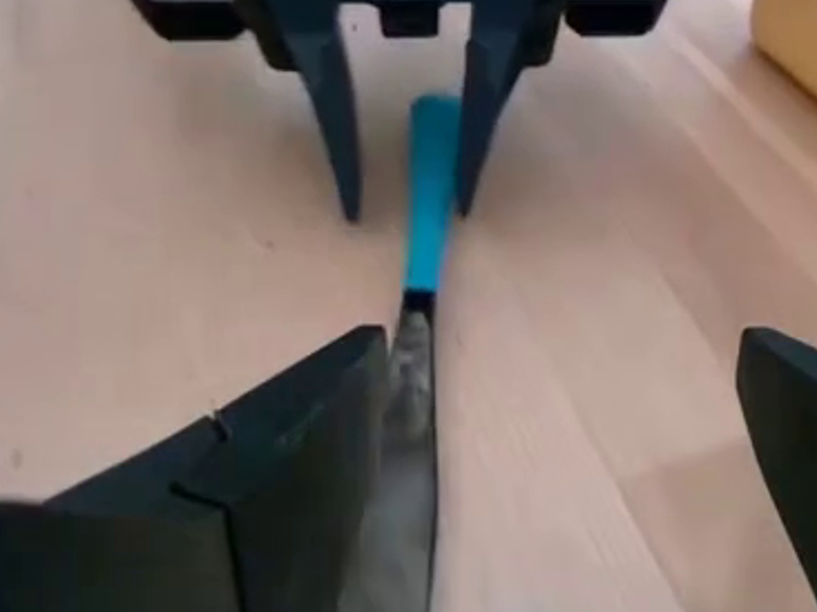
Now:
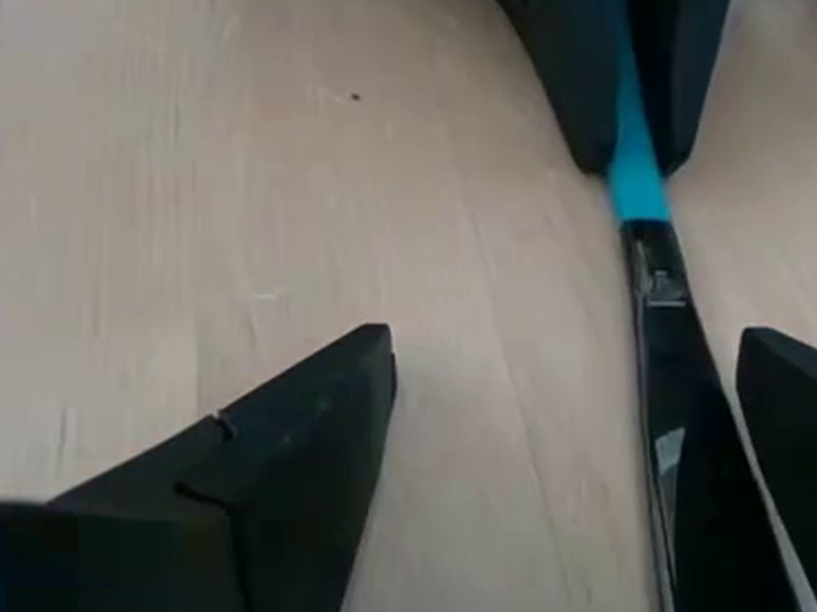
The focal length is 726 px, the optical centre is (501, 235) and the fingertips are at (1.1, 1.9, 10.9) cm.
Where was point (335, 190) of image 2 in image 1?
[263, 315]
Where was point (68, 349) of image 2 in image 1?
[97, 431]
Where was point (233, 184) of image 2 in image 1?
[192, 315]
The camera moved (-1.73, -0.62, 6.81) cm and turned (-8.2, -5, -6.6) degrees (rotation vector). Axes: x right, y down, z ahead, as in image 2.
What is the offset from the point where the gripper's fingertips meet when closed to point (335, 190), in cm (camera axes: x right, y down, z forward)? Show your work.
Match in image 1: (263, 315)
Lens distortion: small
With the camera's turn undone = (263, 315) rotated by (8.2, 5, 6.6) degrees = (330, 187)
Shift in x = 330 − 335 = -5 px, too small to triangulate
Depth ≈ 12.3 cm
Right of the camera = (x − centre x) × depth ÷ focal length = (335 − 501) × 12.3 ÷ 726 = -2.8 cm
Down from the camera = (y − centre y) × depth ÷ focal length = (190 − 235) × 12.3 ÷ 726 = -0.8 cm
Offset = (right, down, depth) − fingertips = (-2.8, -0.8, 12.3) − (1.1, 1.9, 10.9) = (-3.9, -2.7, 1.4) cm
Is that point where the fingertips would close? no
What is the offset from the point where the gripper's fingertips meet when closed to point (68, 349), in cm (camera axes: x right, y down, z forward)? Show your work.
Match in image 1: (97, 431)
Lens distortion: small
With the camera's turn undone = (97, 431) rotated by (8.2, 5, 6.6) degrees = (172, 277)
Shift in x = 172 − 68 = 104 px
Pixels from centre = 172 − 501 = -329 px
Depth = (focal length × move right − pixels from centre × move ahead) ÷ shift = (726 × (-1.73) − (-329) × 6.81) ÷ 104 = (-1255.98 − (-2240.49)) ÷ 104 = 984.51 ÷ 104 = 9.5 cm
Right of the camera = (x − centre x) × depth ÷ focal length = (68 − 501) × 9.5 ÷ 726 = -5.7 cm
Down from the camera = (y − centre y) × depth ÷ focal length = (349 − 235) × 9.5 ÷ 726 = 1.5 cm
Offset = (right, down, depth) − fingertips = (-5.7, 1.5, 9.5) − (1.1, 1.9, 10.9) = (-6.8, -0.4, -1.4) cm
Is that point where the fingertips would close? no
